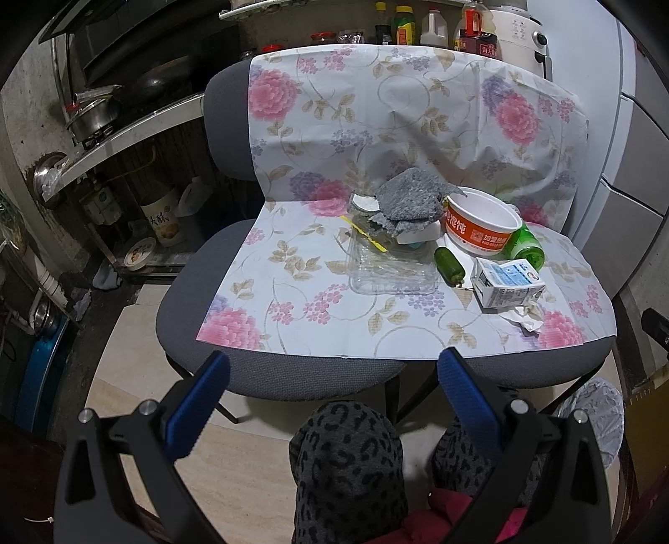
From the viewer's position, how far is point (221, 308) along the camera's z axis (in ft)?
1.22

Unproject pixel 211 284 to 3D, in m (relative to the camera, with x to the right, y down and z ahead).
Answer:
(-0.209, 0.004, 0.406)

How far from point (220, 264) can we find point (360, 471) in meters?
0.40

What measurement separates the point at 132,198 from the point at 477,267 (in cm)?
160.6

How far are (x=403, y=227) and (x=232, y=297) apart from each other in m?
0.28

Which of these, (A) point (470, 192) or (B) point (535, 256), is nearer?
(B) point (535, 256)

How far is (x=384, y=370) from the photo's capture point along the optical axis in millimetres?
293

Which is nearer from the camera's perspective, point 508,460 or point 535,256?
point 508,460

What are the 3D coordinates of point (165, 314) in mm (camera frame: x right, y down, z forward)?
(-285, 54, 369)

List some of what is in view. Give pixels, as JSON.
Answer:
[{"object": "metal pot", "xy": [100, 117]}]

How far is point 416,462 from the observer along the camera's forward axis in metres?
0.57

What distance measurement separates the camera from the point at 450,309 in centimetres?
32.6

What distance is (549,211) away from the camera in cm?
44.8

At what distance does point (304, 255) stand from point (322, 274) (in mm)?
62

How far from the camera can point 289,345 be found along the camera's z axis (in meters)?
0.32

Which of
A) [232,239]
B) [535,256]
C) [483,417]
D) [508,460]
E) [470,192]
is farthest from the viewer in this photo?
[232,239]

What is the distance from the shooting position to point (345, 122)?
0.41 meters

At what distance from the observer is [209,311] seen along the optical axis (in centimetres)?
36.7
